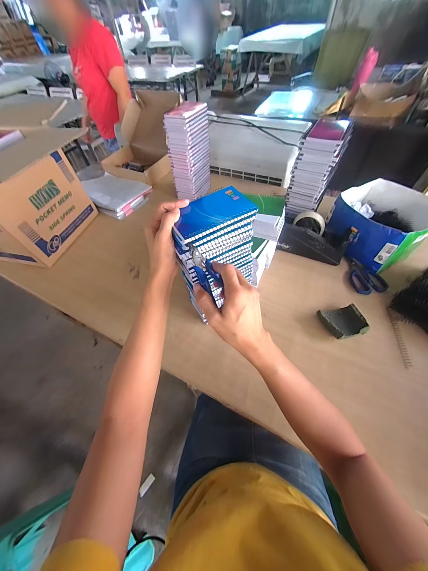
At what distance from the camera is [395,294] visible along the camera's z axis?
0.53 m

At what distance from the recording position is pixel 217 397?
1.457 feet

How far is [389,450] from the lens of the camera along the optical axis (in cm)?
38.3

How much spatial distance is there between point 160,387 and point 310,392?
1167mm

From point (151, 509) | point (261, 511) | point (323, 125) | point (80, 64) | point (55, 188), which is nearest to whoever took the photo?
point (261, 511)

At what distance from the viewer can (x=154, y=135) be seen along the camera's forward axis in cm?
114.6

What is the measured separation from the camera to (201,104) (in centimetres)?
67.3

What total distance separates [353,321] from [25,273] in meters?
0.99

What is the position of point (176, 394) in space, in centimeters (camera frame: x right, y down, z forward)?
(-22.3, 65.5, 123.7)

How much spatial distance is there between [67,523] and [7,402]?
1.80 m

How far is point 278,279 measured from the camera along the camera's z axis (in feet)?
2.01

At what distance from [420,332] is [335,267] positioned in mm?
244

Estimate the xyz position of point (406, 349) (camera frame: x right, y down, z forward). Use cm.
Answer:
(43.6, 14.5, 46.5)

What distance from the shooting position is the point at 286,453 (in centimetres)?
49.9

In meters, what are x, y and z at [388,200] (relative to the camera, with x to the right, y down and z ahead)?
(0.555, -0.269, 0.653)

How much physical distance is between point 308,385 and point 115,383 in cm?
27.9

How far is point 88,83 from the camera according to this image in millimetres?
1427

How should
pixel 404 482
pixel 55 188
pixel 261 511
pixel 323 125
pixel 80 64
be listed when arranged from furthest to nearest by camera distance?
pixel 80 64, pixel 55 188, pixel 323 125, pixel 404 482, pixel 261 511

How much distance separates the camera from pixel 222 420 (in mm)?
592

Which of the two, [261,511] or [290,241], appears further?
[290,241]

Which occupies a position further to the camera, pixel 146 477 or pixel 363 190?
pixel 146 477

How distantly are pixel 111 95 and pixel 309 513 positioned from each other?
2.17 meters

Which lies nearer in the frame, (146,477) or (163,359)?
(163,359)
